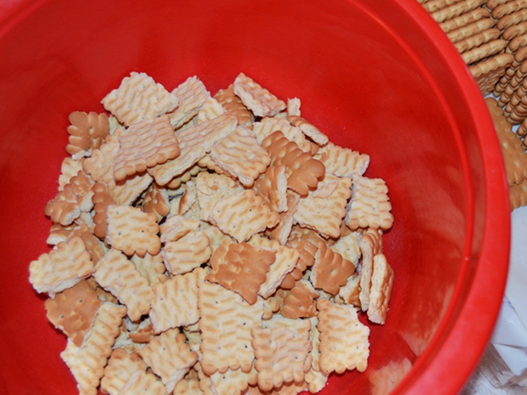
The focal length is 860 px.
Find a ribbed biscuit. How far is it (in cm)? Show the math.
Location: (226, 329)
Edge pixels: (220, 284), (232, 369)
Span in the image = sqrt((232 - 220)^2 + (369 - 284)^2) = 86 px
Actual span: about 4.7 cm
Depth = focal length * actual span / span in the image = 860 * 4.7 / 86 = 47.0 cm
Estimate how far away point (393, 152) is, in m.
0.51
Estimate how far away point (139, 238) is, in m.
0.49
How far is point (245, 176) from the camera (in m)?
0.49
